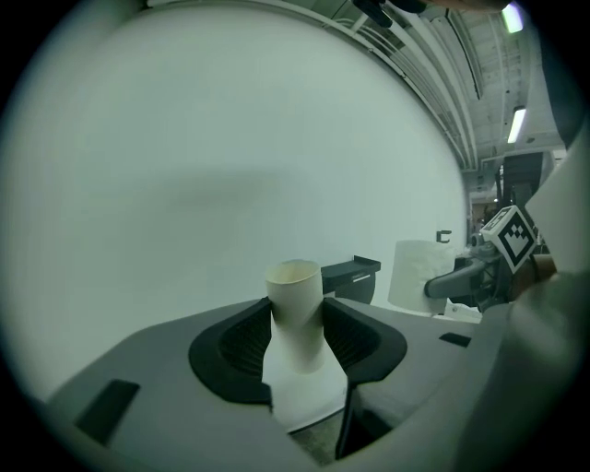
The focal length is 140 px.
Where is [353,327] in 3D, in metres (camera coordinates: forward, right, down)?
(0.061, 0.030, 0.048)

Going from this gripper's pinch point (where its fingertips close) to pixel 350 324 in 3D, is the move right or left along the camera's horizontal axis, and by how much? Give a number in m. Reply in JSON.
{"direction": "right", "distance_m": 0.021}

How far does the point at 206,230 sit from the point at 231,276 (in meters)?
0.108

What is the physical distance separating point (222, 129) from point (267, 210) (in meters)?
0.218

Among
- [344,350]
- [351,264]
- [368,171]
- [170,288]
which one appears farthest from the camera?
[368,171]

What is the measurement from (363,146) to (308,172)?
11.04 inches

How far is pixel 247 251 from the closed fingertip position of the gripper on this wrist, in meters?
0.209

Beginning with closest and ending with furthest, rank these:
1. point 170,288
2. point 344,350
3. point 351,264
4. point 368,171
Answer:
point 344,350 < point 170,288 < point 351,264 < point 368,171

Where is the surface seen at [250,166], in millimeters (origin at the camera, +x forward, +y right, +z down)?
(281, -99, -151)

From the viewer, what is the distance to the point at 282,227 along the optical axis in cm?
31.6

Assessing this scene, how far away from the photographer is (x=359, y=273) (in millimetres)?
286

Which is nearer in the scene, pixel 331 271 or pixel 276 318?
pixel 276 318

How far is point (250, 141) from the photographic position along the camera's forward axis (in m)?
0.277

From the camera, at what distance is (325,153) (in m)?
0.358

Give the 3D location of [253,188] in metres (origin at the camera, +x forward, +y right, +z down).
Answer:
(0.286, -0.092, -0.101)

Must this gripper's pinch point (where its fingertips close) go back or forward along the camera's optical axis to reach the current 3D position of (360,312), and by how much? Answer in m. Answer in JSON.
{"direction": "back", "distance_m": 0.044}

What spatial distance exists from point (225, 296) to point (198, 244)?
0.123 metres

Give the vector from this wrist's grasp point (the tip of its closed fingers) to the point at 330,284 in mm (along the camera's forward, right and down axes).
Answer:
(150, 61, 44)

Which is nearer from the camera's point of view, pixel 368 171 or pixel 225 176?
pixel 225 176

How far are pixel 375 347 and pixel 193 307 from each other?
337 mm

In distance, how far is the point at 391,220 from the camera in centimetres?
49.1

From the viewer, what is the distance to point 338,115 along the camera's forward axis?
0.377m

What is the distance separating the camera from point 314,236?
0.351 metres

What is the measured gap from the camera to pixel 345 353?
0.065m

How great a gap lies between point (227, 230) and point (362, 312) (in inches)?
10.78

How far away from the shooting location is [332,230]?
37.2 centimetres

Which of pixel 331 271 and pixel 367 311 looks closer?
pixel 367 311
